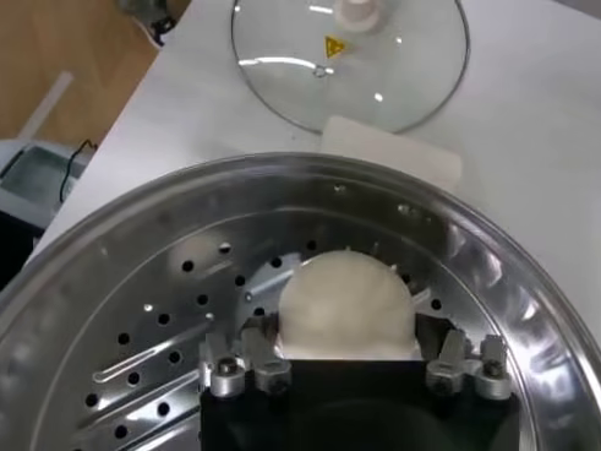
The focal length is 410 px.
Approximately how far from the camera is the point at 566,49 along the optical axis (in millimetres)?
481

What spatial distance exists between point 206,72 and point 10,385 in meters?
0.372

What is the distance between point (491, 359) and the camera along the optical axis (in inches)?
5.99

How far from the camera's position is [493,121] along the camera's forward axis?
0.452 meters

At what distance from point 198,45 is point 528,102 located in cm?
39.2

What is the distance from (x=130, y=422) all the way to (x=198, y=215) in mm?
119

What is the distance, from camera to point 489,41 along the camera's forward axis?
48.2cm

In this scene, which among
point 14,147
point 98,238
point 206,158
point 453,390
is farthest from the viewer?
point 14,147

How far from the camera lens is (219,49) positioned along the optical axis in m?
0.480

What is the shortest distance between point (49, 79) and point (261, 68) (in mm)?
1201

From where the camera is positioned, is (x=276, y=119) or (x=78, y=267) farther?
(x=276, y=119)

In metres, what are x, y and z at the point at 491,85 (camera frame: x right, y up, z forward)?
(0.226, 0.166, 0.465)

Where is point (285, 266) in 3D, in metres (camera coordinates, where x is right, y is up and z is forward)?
(-0.008, -0.025, 0.247)

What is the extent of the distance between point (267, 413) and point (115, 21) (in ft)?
5.220

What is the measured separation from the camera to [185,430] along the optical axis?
0.224m

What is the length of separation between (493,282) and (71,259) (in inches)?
7.95

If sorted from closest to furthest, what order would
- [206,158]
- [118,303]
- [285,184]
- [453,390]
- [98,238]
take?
[453,390] < [98,238] < [285,184] < [118,303] < [206,158]

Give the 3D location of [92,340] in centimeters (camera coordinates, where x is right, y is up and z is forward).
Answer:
(-11.6, -6.4, 23.4)

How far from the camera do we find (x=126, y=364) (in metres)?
0.234

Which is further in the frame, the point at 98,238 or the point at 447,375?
the point at 98,238

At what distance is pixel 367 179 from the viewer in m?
0.201

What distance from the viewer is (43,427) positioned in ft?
0.718

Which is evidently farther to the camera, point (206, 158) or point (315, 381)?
point (206, 158)
